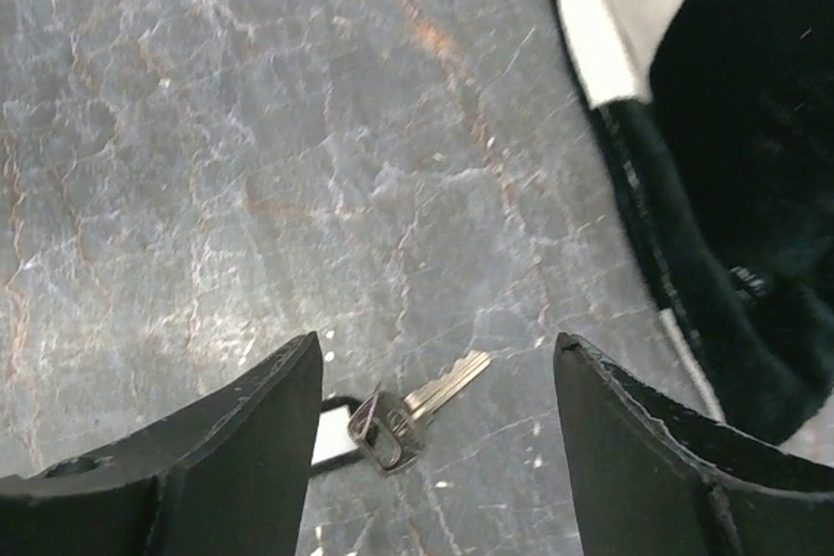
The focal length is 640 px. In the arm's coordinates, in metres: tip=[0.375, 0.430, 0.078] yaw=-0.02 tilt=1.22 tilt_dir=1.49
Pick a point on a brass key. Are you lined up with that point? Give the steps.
Brass key: pixel (389, 421)
Going straight down, the gripper lands at: (407, 390)
Error right in the picture: about -0.006 m
Error up in the picture: about -0.010 m
Picture right, in the arm's axes = (cos(yaw), sin(yaw)) = (cos(-0.02), sin(-0.02)) = (1.000, -0.020)
Picture up, in the arm's axes = (-sin(yaw), cos(yaw)) = (0.020, 1.000)
Move = error right * picture right + error up * picture up = -0.006 * (1.000, -0.020) + (-0.010) * (0.020, 1.000) = (-0.006, -0.010) m
Goal = tip + move = (0.375, 0.430) + (-0.006, -0.010) = (0.369, 0.420) m
Distance to move = sqrt((-0.006)^2 + (-0.010)^2) = 0.012 m
Lined up (within 0.02 m)? 0.012 < 0.02, so yes
